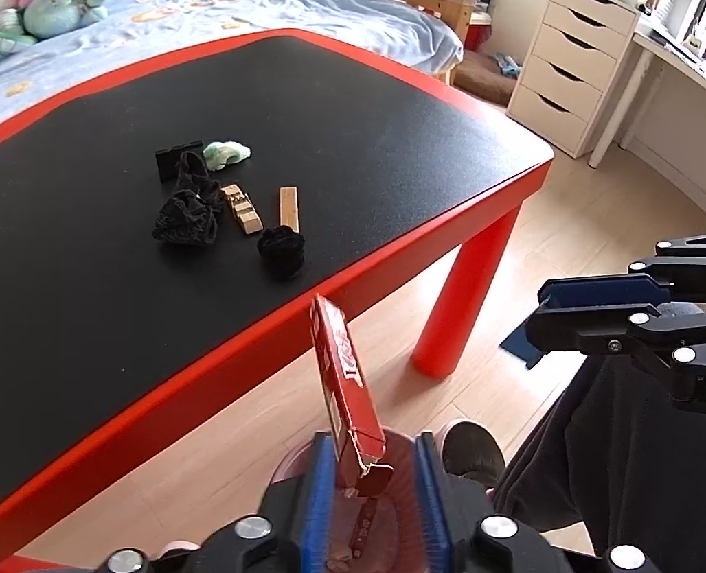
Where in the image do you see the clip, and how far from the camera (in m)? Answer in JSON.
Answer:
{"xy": [520, 343], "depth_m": 0.164}

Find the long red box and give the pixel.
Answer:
(346, 388)

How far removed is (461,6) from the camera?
0.880 m

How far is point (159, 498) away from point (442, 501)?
2.097 feet

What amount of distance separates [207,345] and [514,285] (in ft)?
2.823

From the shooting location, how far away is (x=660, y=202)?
55.83 inches

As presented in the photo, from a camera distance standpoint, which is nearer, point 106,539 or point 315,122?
point 315,122

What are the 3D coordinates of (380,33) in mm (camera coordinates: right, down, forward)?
(54, -582, 839)

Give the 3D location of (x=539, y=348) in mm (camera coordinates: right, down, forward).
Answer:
(75, 23, 156)

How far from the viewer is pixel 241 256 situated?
26.1 cm

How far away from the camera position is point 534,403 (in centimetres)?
74.2

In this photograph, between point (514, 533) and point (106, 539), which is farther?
point (106, 539)

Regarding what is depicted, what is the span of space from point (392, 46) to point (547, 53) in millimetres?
874

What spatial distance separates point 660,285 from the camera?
0.463ft

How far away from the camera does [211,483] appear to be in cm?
58.5

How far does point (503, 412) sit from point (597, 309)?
2.156 feet

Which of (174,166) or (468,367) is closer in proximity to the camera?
(174,166)

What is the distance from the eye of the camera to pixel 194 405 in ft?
0.706

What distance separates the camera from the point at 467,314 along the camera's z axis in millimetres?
626
